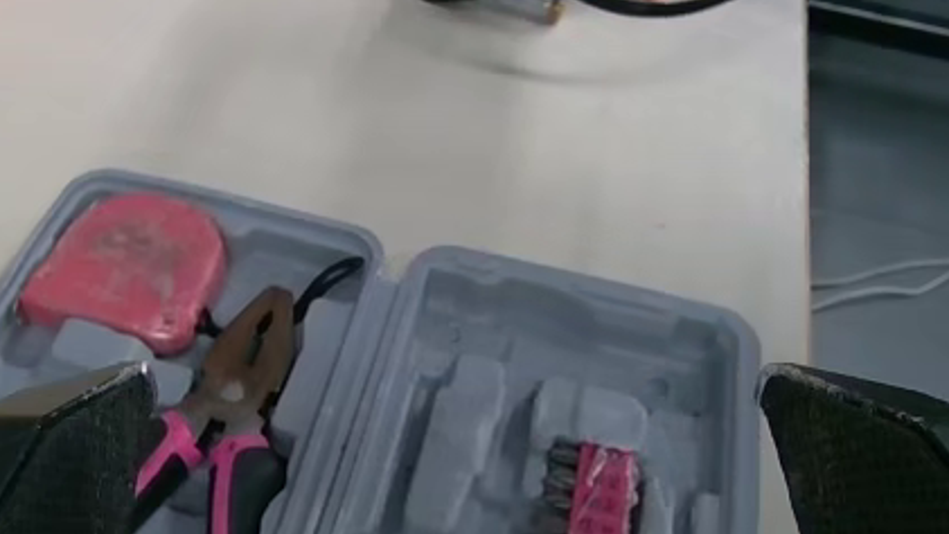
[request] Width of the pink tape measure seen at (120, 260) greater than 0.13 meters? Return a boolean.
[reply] False
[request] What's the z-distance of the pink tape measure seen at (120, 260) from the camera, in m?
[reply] 0.301 meters
